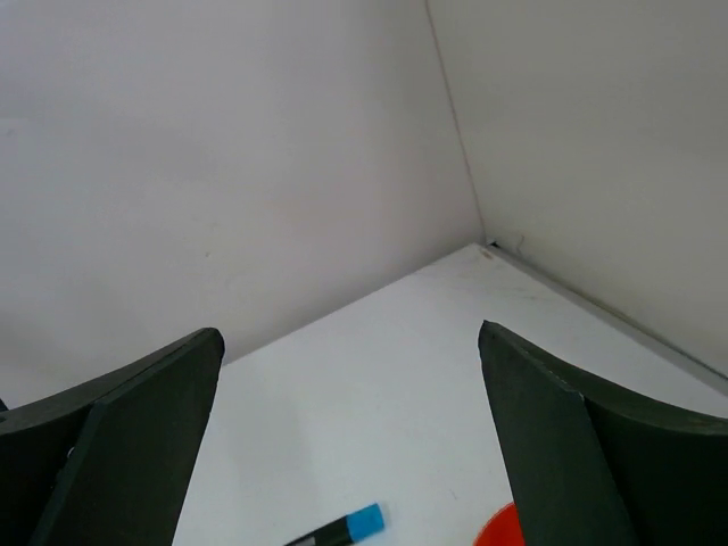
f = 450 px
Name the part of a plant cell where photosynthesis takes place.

The chloroplast

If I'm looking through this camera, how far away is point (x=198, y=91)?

Somewhere near 609 millimeters.

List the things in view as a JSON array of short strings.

["two dark gripper fingers", "dark marker-like object with a blue end", "partly hidden red-orange object", "white surface", "pale walls"]

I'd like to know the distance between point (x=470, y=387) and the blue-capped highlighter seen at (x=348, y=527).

approx 209 millimeters

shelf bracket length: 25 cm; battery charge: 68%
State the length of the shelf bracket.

The shelf bracket is 25 cm long.

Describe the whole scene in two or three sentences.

Two dark gripper fingers reach in from the lower left and lower right over a plain white surface, with pale walls meeting in a corner behind it. Between the fingers, near the bottom edge, lies a dark stick-shaped object with a bright blue end. Part of a red-orange object with a curved edge shows beside the right finger.

